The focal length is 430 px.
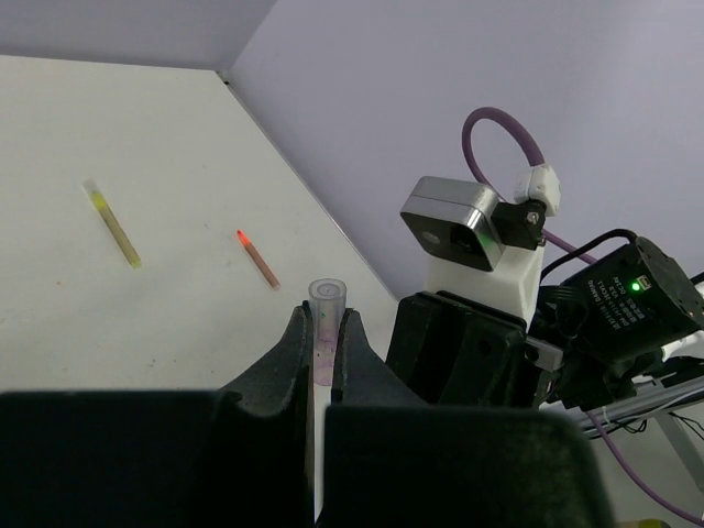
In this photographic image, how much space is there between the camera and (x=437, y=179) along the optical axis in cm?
20.2

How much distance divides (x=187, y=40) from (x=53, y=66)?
0.242 metres

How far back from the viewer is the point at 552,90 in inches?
26.93

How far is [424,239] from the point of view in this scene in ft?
0.704

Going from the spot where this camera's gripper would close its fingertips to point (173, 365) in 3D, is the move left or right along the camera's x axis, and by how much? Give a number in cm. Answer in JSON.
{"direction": "left", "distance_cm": 18.6}

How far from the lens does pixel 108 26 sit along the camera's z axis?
0.606 meters

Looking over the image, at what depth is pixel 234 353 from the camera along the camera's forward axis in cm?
52.8

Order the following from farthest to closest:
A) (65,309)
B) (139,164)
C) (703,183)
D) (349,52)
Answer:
(349,52)
(703,183)
(139,164)
(65,309)

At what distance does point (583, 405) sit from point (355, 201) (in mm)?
654

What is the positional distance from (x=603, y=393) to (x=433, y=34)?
2.146 feet

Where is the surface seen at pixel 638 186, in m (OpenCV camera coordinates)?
(0.459, -0.128, 0.679)

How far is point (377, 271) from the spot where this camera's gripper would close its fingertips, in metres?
0.774

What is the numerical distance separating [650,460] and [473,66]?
0.787 metres

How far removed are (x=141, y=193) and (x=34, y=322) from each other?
0.735 ft

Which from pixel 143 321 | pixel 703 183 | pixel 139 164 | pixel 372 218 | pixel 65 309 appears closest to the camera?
pixel 65 309

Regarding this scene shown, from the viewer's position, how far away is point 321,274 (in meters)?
0.738

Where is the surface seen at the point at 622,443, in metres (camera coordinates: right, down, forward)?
(0.516, 0.336, 0.808)

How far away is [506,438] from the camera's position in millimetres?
34

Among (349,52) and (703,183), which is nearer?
(703,183)

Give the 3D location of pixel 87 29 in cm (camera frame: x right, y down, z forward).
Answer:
(-36.2, -32.7, 58.6)

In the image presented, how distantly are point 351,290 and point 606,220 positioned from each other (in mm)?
447

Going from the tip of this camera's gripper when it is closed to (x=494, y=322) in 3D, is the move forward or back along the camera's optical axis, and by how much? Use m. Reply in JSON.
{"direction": "forward", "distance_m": 0.045}

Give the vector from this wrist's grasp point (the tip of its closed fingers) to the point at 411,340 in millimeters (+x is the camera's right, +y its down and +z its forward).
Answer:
(36, 18, 60)

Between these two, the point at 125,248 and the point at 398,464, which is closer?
the point at 398,464

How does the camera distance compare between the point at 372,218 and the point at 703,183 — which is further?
the point at 372,218

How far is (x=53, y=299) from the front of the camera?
413 mm

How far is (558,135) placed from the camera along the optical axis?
2.301 feet
